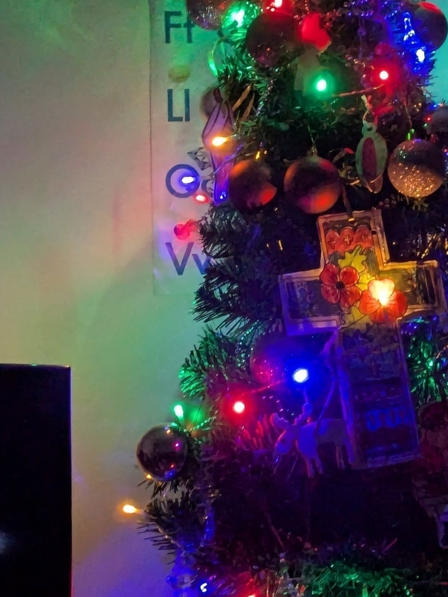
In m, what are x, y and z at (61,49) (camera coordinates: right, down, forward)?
(-0.31, -0.47, 2.29)

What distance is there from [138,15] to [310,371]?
86cm

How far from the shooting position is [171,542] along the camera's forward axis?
1.92 meters

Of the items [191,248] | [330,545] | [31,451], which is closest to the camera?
[31,451]

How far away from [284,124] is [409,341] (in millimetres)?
375

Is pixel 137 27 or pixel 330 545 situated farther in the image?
pixel 137 27

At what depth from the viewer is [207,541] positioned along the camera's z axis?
184 cm

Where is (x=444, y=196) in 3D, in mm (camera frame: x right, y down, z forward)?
(337, -154, 1835)

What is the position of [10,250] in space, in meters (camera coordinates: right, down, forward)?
(-0.39, -0.09, 2.29)

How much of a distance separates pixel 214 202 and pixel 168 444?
39cm

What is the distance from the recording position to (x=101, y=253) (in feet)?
7.49

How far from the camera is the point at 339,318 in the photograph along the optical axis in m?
1.75

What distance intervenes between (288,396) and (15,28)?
956 millimetres

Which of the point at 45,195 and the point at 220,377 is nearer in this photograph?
the point at 220,377

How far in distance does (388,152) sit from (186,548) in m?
0.67

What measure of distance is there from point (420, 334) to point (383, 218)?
189mm

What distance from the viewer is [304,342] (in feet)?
5.93

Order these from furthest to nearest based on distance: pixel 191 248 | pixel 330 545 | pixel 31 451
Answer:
pixel 191 248
pixel 330 545
pixel 31 451

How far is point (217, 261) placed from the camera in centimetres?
194

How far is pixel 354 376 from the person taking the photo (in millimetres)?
1732

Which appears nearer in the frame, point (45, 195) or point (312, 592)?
point (312, 592)

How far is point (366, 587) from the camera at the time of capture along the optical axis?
1734mm

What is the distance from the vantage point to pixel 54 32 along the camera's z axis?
2292 millimetres
